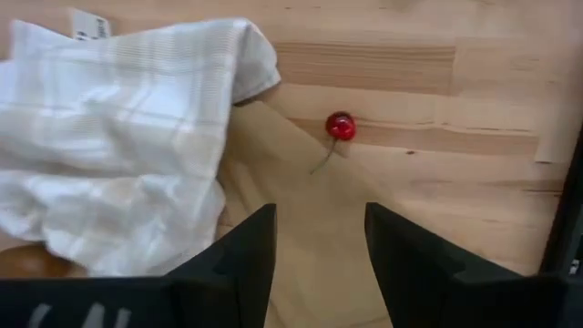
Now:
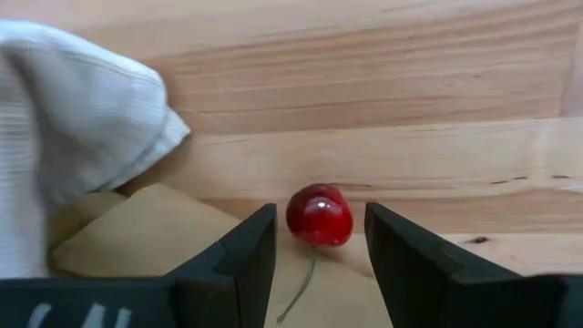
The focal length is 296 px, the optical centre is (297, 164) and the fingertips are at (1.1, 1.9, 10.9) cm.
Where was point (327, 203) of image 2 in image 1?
[346, 120]
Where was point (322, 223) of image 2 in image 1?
[342, 128]
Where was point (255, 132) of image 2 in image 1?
[313, 84]
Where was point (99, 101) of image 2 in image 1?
[257, 55]
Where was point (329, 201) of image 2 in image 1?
[347, 119]
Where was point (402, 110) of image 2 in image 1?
[380, 83]
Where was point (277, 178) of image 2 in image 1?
[320, 108]
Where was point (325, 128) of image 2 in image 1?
[346, 87]
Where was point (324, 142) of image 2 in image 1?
[344, 94]
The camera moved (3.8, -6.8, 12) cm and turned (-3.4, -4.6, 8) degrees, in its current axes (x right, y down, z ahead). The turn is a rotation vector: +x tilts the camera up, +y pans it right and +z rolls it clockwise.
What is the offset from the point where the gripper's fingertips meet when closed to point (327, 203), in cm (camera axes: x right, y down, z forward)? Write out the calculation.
Match in image 1: (346, 120)
Lens distortion: small
With the camera's turn undone = (346, 120) rotated by (3.4, 4.6, -8) degrees = (363, 93)
Disparity in y = 93 - 203 = -110 px
Pixels from centre = 93 - 164 = -71 px
Depth = (focal length · move down - pixels from centre · move ahead) / disparity = (296 · (-6.8) - (-71) · 12) / (-110) = (-2012.8 - (-852)) / (-110) = -1160.8 / (-110) = 10.6 cm
Right of the camera = (x - centre x) · depth / focal length = (327 - 297) · 10.6 / 296 = 1.1 cm
Down from the camera = (y - centre y) · depth / focal length = (203 - 164) · 10.6 / 296 = 1.4 cm
Offset = (right, down, depth) - fingertips = (1.1, 1.4, 10.6) - (1.1, 1.9, 10.9) = (0.0, -0.5, -0.3) cm
Between the fingers? yes
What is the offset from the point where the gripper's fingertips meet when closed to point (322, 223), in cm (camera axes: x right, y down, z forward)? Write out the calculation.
Match in image 1: (342, 128)
Lens distortion: small
With the camera's turn undone = (342, 128) rotated by (3.4, 4.6, -8) degrees = (360, 102)
Disparity in y = 102 - 223 = -121 px
Pixels from centre = 102 - 164 = -62 px
Depth = (focal length · move down - pixels from centre · move ahead) / disparity = (296 · (-6.8) - (-62) · 12) / (-121) = (-2012.8 - (-744)) / (-121) = -1268.8 / (-121) = 10.5 cm
Right of the camera = (x - centre x) · depth / focal length = (322 - 297) · 10.5 / 296 = 0.9 cm
Down from the camera = (y - centre y) · depth / focal length = (223 - 164) · 10.5 / 296 = 2.1 cm
Offset = (right, down, depth) - fingertips = (0.9, 2.1, 10.5) - (1.1, 1.9, 10.9) = (-0.2, 0.2, -0.4) cm
Between the fingers? yes
